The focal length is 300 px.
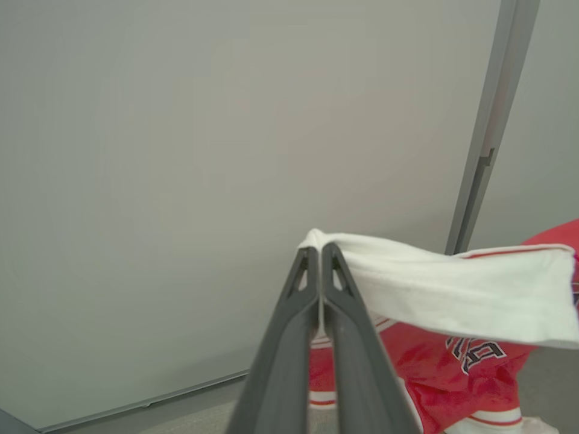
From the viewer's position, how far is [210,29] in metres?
0.279

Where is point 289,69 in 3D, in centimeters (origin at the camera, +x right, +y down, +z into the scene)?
(0.1, -15.0, 30.4)

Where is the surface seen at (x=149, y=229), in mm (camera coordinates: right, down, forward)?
(-158, 15, 355)

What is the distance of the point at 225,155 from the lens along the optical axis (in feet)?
1.086

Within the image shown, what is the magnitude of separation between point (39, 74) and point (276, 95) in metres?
0.204

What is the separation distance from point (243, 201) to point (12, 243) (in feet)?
0.803

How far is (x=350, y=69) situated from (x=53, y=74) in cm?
27.3

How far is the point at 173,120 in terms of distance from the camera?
1.002ft

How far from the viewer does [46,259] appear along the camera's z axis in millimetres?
348

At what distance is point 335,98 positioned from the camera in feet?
1.073

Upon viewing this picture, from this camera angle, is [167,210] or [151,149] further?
[167,210]

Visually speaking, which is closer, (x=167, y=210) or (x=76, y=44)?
(x=76, y=44)

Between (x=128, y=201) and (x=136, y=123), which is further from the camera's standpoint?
(x=128, y=201)

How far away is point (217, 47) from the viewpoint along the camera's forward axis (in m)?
0.284

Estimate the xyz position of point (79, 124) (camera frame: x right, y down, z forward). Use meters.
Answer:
(-0.192, -0.085, 0.293)

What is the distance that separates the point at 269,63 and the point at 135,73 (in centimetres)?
12.2

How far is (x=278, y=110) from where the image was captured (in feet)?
1.050

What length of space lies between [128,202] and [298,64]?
23.1cm

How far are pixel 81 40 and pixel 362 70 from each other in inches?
10.19

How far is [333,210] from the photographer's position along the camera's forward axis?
0.396m

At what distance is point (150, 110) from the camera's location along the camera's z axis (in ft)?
0.977
